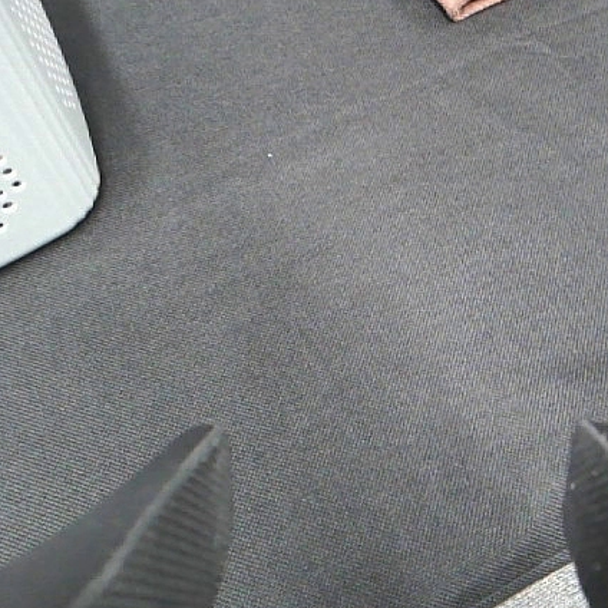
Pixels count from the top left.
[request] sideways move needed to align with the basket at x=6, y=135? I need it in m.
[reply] It's 0.182 meters to the left.
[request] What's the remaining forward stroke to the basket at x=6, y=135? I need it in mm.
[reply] About 244 millimeters, forward only.
